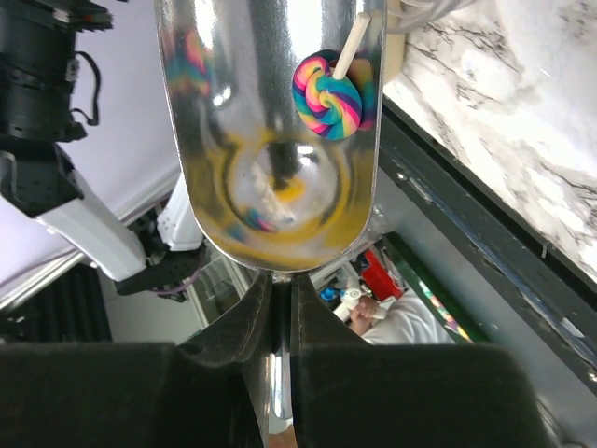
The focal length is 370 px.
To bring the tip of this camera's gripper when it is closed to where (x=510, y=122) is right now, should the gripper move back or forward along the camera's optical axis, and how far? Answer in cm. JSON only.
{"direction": "forward", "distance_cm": 3.6}

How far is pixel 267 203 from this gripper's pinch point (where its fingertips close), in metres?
0.034

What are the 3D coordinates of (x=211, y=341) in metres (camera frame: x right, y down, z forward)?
(-0.018, 0.024, 0.075)

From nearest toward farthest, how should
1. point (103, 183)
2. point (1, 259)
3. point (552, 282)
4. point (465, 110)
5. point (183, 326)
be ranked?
1. point (465, 110)
2. point (552, 282)
3. point (103, 183)
4. point (1, 259)
5. point (183, 326)

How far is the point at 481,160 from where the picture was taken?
23.5 cm

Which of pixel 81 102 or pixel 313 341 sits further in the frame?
pixel 81 102

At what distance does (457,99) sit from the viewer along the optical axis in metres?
0.215

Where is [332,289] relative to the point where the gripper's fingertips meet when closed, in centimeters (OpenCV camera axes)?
(9.7, 16.4, 91.0)

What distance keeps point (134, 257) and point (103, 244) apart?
48mm

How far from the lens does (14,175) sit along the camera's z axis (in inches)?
13.74

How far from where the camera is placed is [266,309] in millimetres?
98

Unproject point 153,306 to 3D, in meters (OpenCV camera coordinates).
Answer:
(-1.133, 0.618, 2.800)

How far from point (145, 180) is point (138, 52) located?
0.287 metres

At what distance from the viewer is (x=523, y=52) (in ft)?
0.487

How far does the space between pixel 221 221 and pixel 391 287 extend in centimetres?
104.5

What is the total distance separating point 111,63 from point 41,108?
346mm

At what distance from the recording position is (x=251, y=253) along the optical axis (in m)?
0.125

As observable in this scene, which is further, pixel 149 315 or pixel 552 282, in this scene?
pixel 149 315

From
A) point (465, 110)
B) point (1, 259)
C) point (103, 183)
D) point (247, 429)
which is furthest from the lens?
point (1, 259)

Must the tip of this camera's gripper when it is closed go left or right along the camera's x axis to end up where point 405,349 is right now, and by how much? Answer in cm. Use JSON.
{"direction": "right", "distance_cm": 1.6}

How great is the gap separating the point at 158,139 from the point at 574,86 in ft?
2.501

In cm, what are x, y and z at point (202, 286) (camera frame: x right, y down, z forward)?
(-66.2, 40.5, 247.1)

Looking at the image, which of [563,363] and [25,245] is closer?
[563,363]

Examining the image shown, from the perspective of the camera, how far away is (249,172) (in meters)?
0.129

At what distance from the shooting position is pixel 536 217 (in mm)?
220

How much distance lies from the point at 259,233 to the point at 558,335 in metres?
0.293

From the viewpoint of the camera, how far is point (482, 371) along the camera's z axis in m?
0.033
